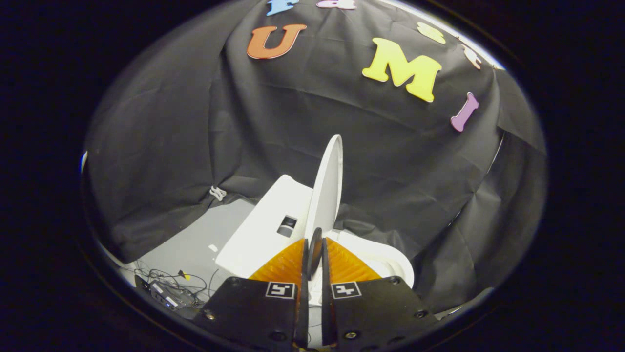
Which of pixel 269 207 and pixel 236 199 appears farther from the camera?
pixel 236 199

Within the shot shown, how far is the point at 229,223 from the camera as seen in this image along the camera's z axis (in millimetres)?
840

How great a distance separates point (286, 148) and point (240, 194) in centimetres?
53.9

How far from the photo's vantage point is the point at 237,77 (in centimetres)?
67.5

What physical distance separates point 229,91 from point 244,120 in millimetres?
265

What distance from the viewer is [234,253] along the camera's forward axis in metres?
0.228

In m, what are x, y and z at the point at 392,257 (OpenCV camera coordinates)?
(0.310, 0.373, 0.514)

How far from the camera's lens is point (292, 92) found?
2.371 feet

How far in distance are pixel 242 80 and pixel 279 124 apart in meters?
0.432

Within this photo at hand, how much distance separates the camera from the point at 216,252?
0.628 meters

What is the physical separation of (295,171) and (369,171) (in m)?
0.473

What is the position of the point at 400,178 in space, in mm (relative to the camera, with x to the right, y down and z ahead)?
(540, 2, 924)

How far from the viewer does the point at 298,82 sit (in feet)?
2.231

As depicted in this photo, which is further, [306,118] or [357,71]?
[306,118]

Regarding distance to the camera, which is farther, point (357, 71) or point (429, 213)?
point (429, 213)

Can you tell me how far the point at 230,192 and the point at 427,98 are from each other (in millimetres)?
1461

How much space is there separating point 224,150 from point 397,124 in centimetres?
111.4

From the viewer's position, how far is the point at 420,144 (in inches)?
29.78

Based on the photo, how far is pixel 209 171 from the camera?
0.941 meters

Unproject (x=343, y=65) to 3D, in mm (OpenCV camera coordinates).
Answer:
(135, -647, 578)

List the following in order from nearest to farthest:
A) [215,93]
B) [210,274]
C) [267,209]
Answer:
[267,209]
[210,274]
[215,93]

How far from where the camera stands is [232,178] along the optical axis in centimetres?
106.6

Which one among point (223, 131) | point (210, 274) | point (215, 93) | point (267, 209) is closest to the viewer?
point (267, 209)
